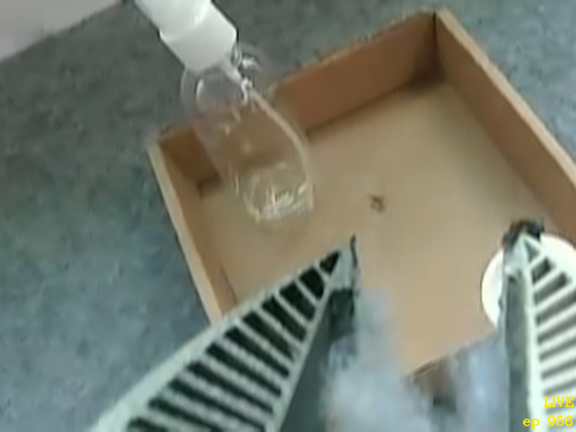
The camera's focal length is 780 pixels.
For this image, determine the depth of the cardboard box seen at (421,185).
35.8cm
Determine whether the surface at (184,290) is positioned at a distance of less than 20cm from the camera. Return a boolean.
False
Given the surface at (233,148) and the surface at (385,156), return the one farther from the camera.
The surface at (385,156)
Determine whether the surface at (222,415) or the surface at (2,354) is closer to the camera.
The surface at (222,415)
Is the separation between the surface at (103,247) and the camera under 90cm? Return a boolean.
True
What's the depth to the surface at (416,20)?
35.8cm
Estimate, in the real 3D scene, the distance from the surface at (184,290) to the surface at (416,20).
16.3cm
